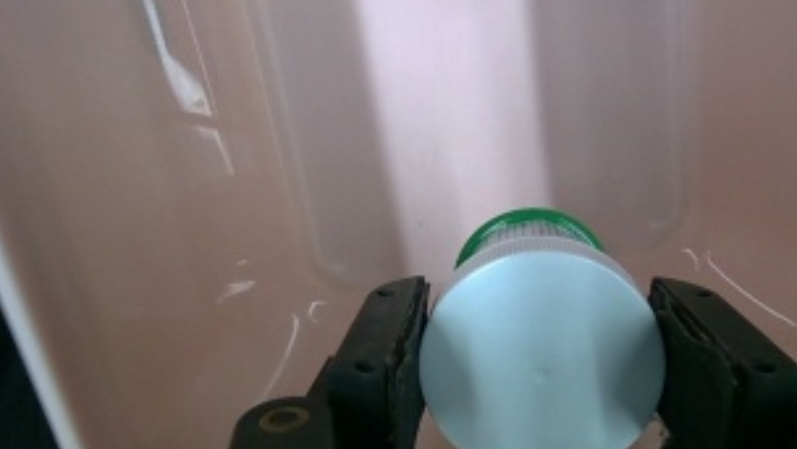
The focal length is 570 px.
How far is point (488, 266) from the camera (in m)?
0.076
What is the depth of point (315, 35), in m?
0.189
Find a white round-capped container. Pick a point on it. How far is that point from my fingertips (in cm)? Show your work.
Where the fingertips would meet: pixel (531, 318), depth: about 11.2 cm
White round-capped container: pixel (544, 353), depth: about 7.8 cm
Ahead = object depth - fingertip depth = 7.8 - 11.2 = -3.4 cm
Right of the fingertips: about -0.1 cm
Down from the fingertips: about 0.3 cm
Distance = sqrt(ahead^2 + right^2 + down^2) = sqrt((-3.4)^2 + (-0.1)^2 + 0.3^2) = 3.4 cm
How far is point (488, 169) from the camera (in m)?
0.206
